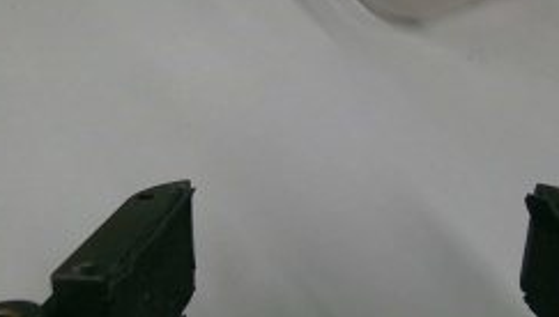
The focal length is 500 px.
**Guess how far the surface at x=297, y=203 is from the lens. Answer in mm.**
161 mm

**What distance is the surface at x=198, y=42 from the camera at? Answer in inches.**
7.8 in

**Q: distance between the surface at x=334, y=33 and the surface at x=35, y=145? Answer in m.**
0.123 m

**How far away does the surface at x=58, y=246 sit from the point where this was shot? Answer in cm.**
14.2 cm

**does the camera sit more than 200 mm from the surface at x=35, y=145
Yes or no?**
no

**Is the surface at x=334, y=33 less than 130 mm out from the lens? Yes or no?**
no

